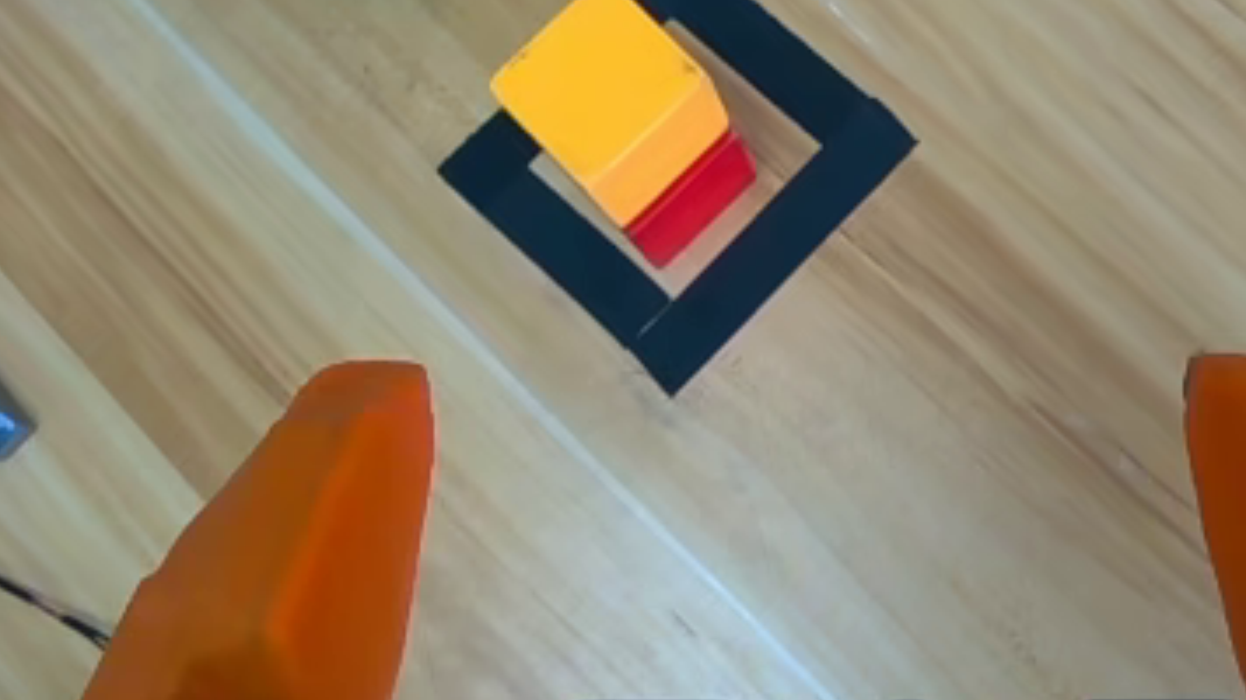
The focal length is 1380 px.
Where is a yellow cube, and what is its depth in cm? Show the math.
Pixel: (603, 89)
Opposite edges: (546, 30), (685, 173)
Size in the image = sqrt((685 - 546)^2 + (173 - 30)^2) = 199 px
Actual size: about 4.8 cm
Distance = focal length * actual size / size in the image = 1380 * 4.8 / 199 = 33.3 cm
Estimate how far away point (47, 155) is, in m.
0.43
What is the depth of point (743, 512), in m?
0.38
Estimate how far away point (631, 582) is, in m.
0.39
